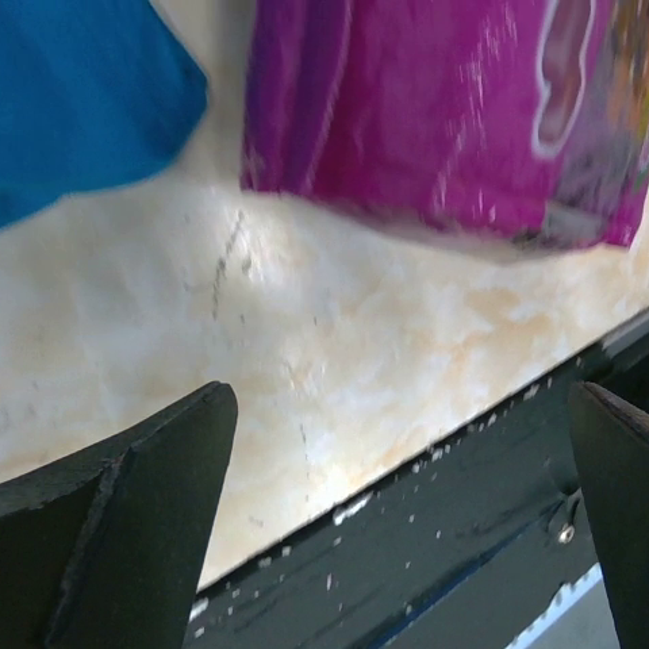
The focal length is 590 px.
How much farther forward along the gripper's pointing direction is the teal-blue cloth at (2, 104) than the fingertips, in m? Format: JSON
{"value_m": 0.024}
Sideways, where's the purple bag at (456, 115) compared to the fingertips, in m? Format: JSON Count right as positive.
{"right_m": 0.011}
How far in front of the tool tip does the purple bag sit along the gripper's pointing direction, ignoring sideways offset, in m? Format: JSON
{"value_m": 0.026}
